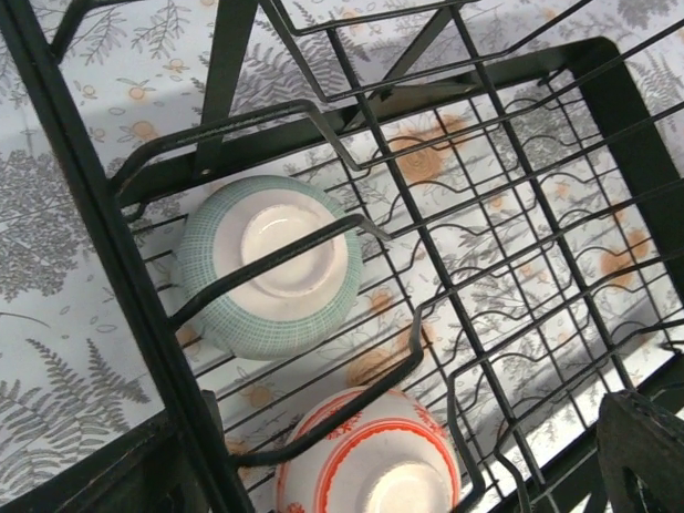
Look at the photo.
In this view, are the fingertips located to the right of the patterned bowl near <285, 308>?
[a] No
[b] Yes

b

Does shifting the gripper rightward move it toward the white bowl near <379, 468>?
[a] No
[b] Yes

a

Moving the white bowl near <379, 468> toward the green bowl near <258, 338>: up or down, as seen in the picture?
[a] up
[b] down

a

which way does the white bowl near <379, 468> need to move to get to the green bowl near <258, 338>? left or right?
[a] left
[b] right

a

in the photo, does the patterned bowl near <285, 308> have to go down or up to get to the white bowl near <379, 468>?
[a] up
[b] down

b

